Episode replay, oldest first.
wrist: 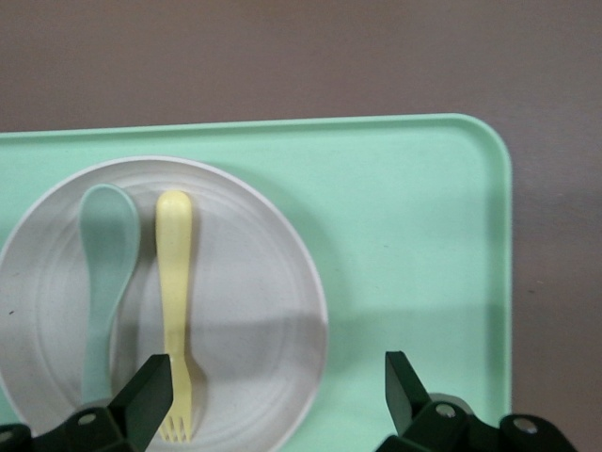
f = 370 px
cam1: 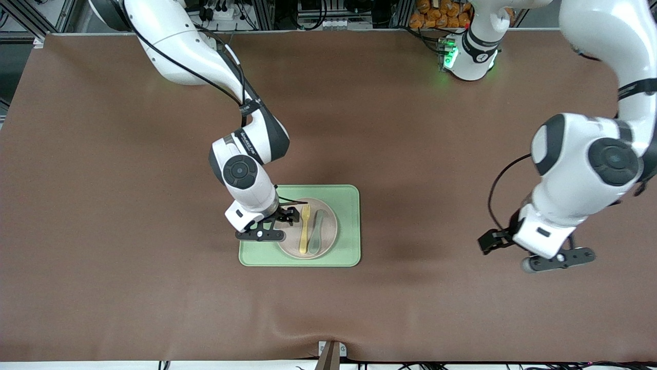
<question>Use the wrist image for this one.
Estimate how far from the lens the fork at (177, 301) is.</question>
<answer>8.6in</answer>
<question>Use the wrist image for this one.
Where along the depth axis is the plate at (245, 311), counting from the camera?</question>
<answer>9.0in</answer>
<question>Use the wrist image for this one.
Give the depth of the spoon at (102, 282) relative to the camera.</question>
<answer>8.5in</answer>
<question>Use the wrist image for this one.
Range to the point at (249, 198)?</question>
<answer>8.6in</answer>
